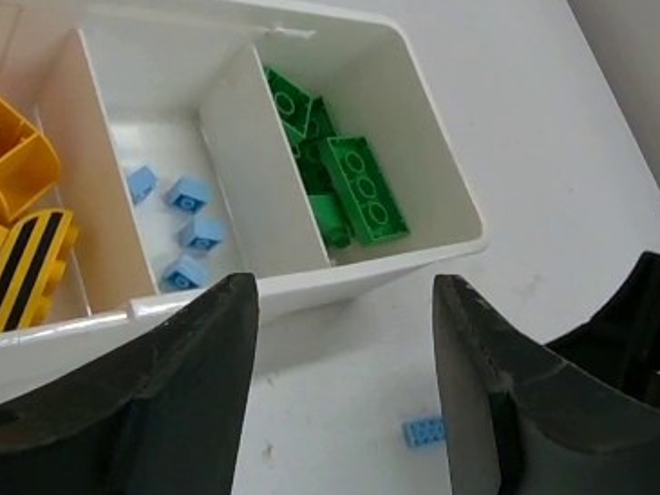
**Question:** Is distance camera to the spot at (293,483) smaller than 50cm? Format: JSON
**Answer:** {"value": true}

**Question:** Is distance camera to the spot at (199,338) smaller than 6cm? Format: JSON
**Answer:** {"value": false}

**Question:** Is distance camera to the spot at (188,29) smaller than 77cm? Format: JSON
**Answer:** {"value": true}

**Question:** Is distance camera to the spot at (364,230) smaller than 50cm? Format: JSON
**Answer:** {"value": true}

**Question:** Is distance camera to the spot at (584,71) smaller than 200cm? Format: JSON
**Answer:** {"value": true}

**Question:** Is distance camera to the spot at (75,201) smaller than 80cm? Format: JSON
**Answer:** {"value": true}

